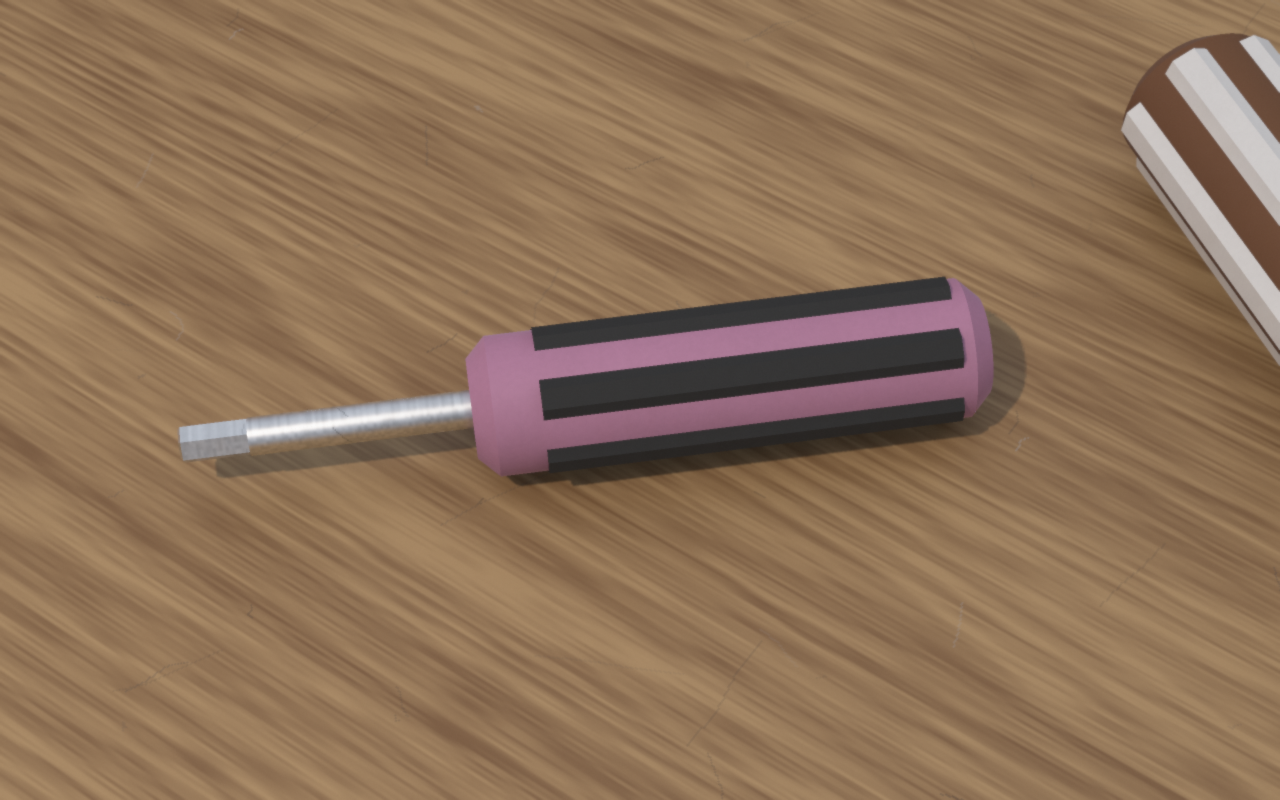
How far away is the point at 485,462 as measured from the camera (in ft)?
1.183

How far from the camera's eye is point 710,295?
390 millimetres

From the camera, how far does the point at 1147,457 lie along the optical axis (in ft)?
1.209

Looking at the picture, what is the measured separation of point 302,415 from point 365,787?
56mm

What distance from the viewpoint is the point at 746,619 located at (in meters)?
0.353

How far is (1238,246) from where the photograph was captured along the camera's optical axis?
369 mm

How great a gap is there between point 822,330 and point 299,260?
0.296 ft

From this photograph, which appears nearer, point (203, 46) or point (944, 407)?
point (944, 407)

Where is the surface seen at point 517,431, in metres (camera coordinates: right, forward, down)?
(-0.017, 0.354, 0.004)

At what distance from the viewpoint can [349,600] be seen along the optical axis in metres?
0.357

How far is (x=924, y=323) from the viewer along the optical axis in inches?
14.09

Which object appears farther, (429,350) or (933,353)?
(429,350)

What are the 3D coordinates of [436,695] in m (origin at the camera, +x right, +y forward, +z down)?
(-0.028, 0.347, 0.041)

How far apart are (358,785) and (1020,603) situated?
0.097m

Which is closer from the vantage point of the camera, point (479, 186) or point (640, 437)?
point (640, 437)

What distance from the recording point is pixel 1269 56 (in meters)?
0.382
